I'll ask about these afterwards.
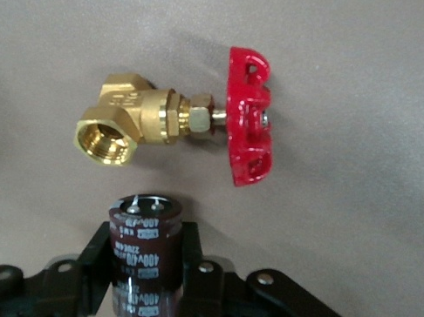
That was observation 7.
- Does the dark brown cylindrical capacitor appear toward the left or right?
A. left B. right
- A
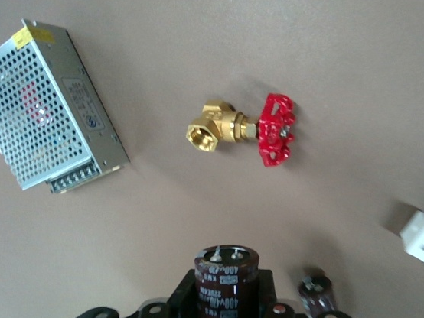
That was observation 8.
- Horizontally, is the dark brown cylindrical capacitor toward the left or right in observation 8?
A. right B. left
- A
